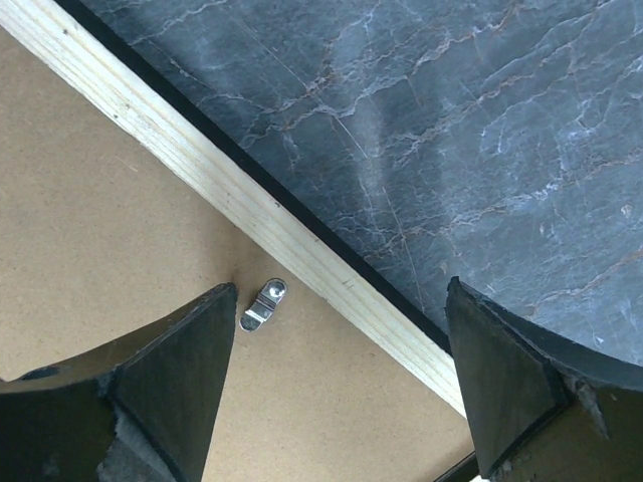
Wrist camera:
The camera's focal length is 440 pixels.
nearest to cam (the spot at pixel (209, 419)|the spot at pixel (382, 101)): The spot at pixel (209, 419).
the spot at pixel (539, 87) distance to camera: 14.2 centimetres.
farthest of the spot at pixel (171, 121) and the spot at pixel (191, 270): The spot at pixel (191, 270).
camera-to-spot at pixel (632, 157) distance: 15.0 centimetres.
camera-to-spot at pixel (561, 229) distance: 16.0 centimetres.
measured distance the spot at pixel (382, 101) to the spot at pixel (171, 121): 6.7 centimetres.
